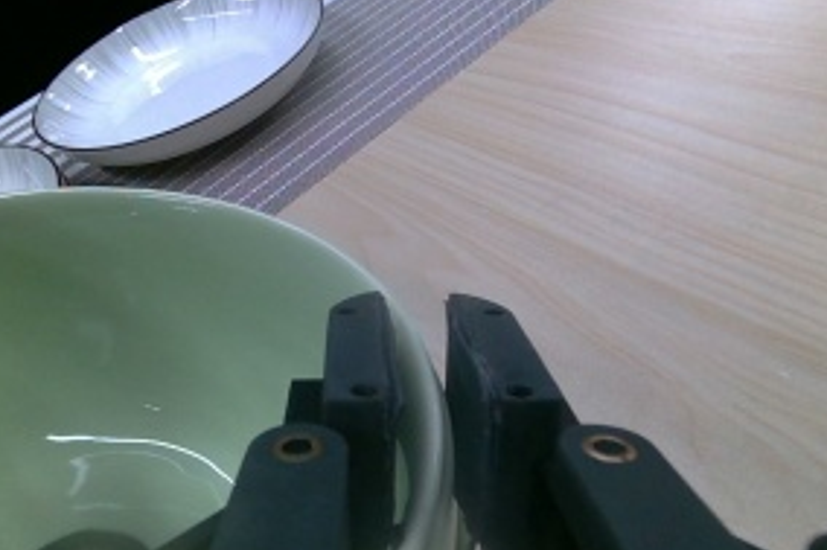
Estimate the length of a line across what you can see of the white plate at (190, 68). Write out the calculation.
Real span: about 17.3 cm
Opposite edges: (50, 141), (321, 6)
Span in the image = sqrt((321 - 50)^2 + (141 - 6)^2) = 303 px
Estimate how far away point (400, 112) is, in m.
0.320
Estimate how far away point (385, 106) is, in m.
0.328
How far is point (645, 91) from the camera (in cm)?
27.6
